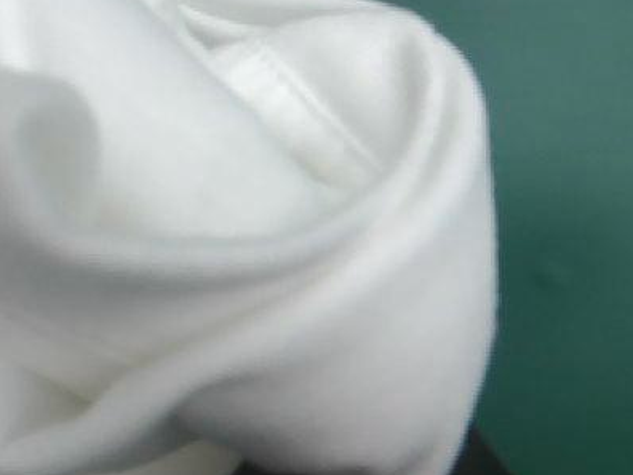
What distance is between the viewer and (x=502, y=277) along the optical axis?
0.15m

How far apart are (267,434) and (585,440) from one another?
0.288ft

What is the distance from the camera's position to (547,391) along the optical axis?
0.15m

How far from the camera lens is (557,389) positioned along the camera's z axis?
0.15 m

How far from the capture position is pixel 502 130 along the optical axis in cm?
14.2

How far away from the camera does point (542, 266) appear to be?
0.485 feet

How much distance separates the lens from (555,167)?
14.3 cm

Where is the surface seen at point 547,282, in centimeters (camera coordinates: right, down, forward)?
(4.4, 0.9, 14.9)

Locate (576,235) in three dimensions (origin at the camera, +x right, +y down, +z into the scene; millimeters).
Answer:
(49, 0, 146)

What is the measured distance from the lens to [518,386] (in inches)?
6.05

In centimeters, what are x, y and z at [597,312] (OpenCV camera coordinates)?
(5.4, 1.4, 15.0)

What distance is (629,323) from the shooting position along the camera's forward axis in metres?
0.15

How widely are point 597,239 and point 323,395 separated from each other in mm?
78

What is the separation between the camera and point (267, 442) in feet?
0.30
